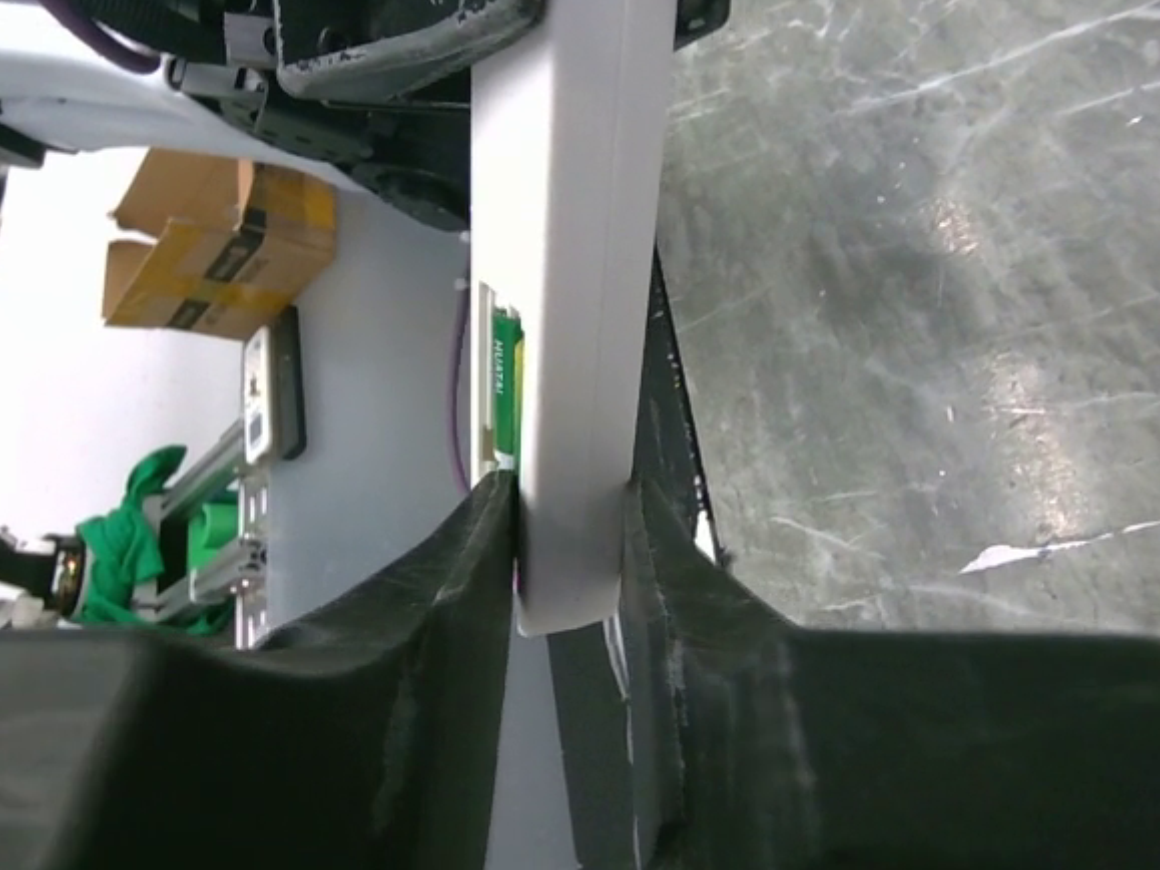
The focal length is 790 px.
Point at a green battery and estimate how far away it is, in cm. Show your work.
Pixel: (507, 331)
Opposite edges: (506, 307), (506, 468)
Size in pixels = 468 - 307 = 161 px
Real size ≈ 2.9 cm
Depth = focal length * real size / size in pixels = 790 * 2.9 / 161 = 14.2 cm
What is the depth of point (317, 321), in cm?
71.9
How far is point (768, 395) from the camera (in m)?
0.349
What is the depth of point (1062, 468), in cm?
25.7
